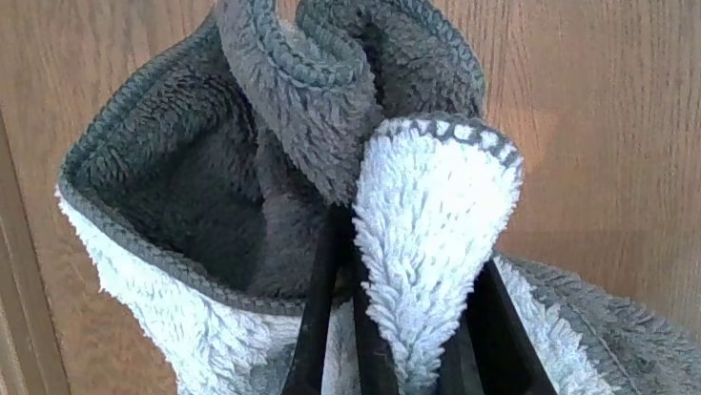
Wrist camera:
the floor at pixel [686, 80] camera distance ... 0.464m
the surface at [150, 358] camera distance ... 0.573m
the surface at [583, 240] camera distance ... 0.514m
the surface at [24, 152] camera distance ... 0.500m
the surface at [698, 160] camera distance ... 0.486m
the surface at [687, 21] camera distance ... 0.449m
